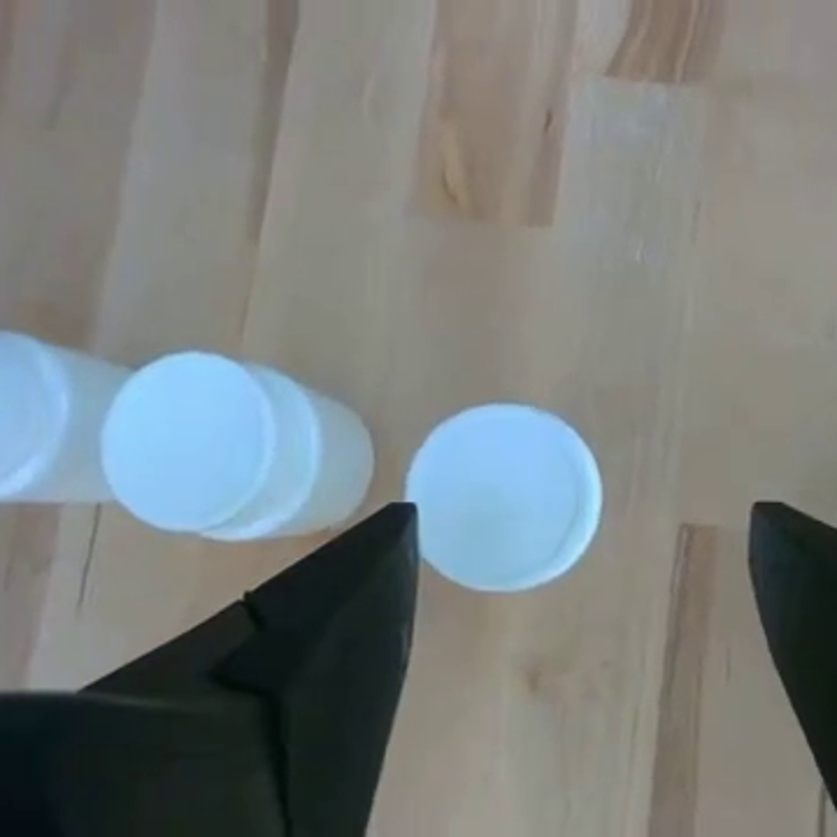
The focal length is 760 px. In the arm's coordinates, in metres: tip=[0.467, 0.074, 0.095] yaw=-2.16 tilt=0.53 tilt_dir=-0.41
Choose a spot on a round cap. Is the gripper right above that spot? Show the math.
Round cap: at (505, 477)
Spot straight below the gripper: (609, 539)
Gap right in the picture ≈ -0.019 m
Gap up in the picture ≈ 0.012 m
Picture right, in the arm's axes = (cos(yaw), sin(yaw)) = (cos(-2.16), sin(-2.16)) = (-0.556, -0.831)
Picture up, in the arm's axes = (-sin(yaw), cos(yaw)) = (0.831, -0.556)
Move = gap right · picture right + gap up · picture up = -0.019 · (-0.556, -0.831) + 0.012 · (0.831, -0.556) = (0.021, 0.009) m
New position = tip + move = (0.467, 0.074) + (0.021, 0.009) = (0.488, 0.083) m
Distance to move = √(0.021² + 0.009²) = 0.023 m
Lined up (within 0.02 m)? 0.023 ≥ 0.02, so no
